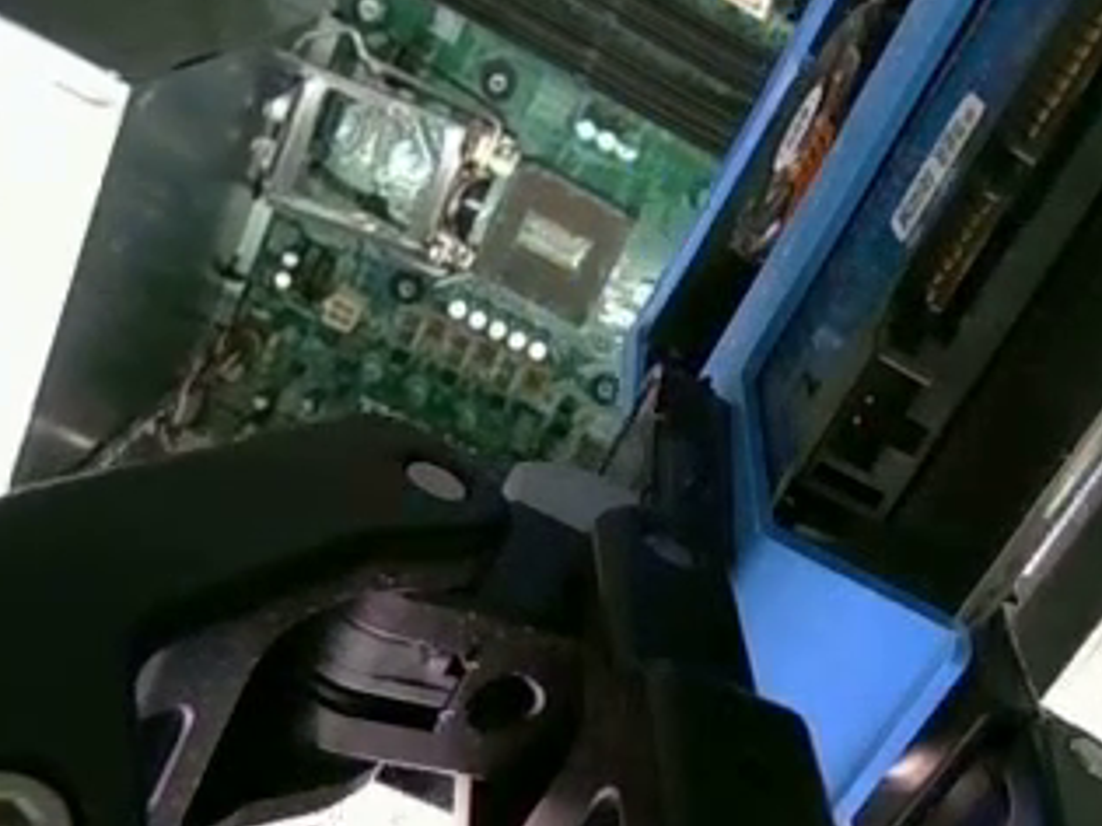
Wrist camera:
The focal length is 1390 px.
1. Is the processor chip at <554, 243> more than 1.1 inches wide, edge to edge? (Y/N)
Y
